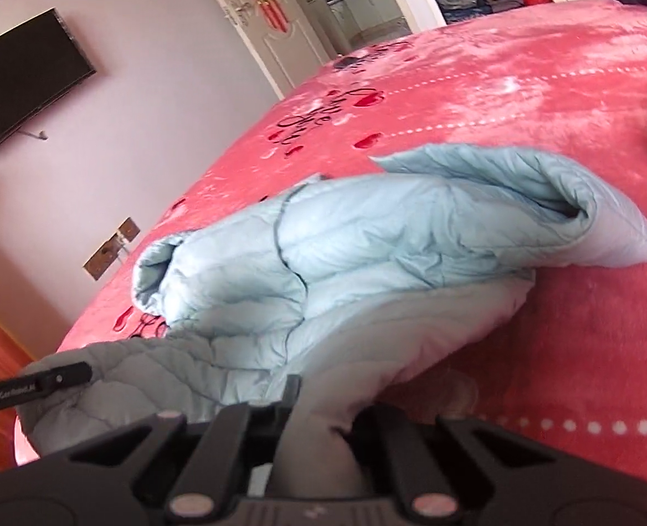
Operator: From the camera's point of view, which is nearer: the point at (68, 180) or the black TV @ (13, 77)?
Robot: the black TV @ (13, 77)
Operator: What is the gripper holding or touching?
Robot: It appears to be gripping the near edge of a pale blue padded item.
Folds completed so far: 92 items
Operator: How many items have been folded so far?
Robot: So far, 92 items have been folded.
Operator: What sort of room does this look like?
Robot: A bedroom
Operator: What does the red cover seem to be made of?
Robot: Soft, plush fabric
